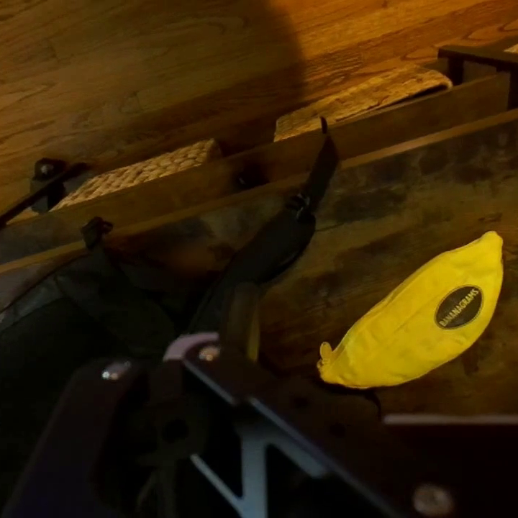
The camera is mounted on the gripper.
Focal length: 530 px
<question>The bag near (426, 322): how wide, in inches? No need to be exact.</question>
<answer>Approximately 3 in.</answer>
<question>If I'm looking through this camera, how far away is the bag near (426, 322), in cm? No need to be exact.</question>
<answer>Approximately 49 cm.</answer>
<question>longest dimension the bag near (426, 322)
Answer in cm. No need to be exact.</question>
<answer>Approximately 19 cm.</answer>
